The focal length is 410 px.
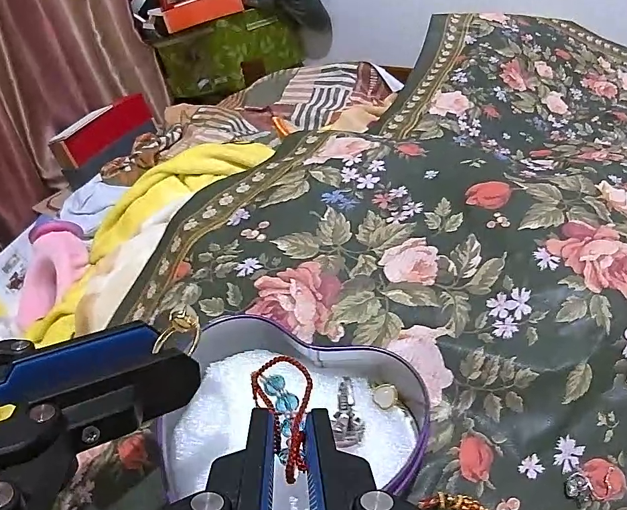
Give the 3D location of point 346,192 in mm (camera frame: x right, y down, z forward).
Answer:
(23, -43, 280)

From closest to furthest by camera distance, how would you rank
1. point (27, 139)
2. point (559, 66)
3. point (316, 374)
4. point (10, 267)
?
1. point (316, 374)
2. point (559, 66)
3. point (10, 267)
4. point (27, 139)

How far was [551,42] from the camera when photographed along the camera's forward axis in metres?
0.541

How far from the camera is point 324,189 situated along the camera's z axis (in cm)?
28.5

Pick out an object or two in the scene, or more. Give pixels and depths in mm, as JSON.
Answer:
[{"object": "silver charm", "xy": [350, 414], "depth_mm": 135}, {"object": "heart-shaped tin", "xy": [412, 393], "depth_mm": 142}]

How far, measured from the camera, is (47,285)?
0.549 m

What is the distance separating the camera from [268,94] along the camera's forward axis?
3.435 ft

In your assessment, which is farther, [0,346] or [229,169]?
[229,169]

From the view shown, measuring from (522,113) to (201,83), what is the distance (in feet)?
4.437

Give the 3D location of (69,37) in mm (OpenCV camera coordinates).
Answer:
(-960, -950, 1320)

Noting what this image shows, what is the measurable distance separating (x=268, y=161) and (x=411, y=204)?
0.539ft

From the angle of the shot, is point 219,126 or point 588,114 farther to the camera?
point 219,126

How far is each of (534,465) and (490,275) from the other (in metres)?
0.095

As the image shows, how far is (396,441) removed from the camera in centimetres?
13.2

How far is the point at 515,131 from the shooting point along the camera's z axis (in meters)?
0.466

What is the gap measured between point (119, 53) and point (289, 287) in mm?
1721

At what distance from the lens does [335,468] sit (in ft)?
0.280

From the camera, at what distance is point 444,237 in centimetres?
22.6
